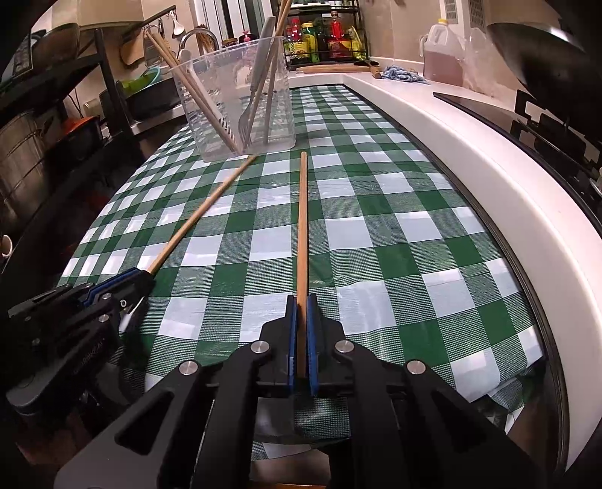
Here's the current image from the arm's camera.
Estimate the true distance between pixel (374, 112) and pixel (324, 143). Roughly is fine.
Just about 19 centimeters.
Estimate the camera's range to pixel (151, 182). Roughly is fine.
The depth is 29 centimeters.
For this image, determine the depth of pixel (284, 188). Roughly is fine.
It's about 22 centimeters away.
Which sits closer to the camera, pixel (166, 333) or pixel (374, 112), in this frame?
The closer one is pixel (166, 333).
Does pixel (324, 143) lie beyond 13 centimeters of the camera?
yes
Could you check if pixel (358, 95) is closer to the camera than 22 centimeters?
no
What distance is there between pixel (469, 238) and pixel (151, 182)? Roughly is fine.
Estimated: 40 centimeters.
What's the distance from my viewpoint to pixel (469, 238)? Roughly is fine.
The camera is 15 centimeters from pixel (469, 238).
